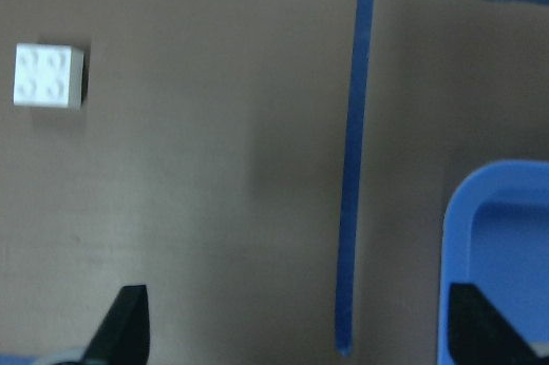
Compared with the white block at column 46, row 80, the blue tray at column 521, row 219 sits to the right in the photo.
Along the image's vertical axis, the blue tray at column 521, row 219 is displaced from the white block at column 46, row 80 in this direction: down.
